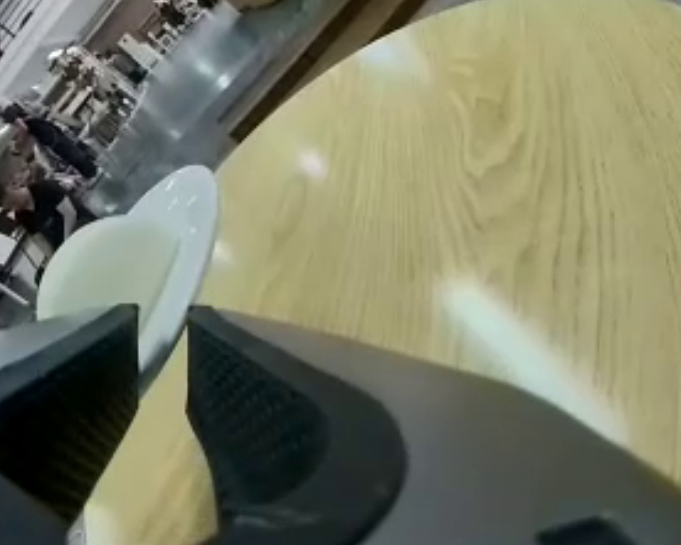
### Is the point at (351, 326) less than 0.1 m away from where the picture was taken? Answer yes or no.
No

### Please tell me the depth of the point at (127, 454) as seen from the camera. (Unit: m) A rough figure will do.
0.28 m

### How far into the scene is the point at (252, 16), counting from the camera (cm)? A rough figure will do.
246 cm

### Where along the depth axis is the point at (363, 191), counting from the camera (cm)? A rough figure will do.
31 cm

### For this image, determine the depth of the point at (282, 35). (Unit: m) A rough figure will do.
1.88 m

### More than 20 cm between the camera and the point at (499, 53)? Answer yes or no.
Yes

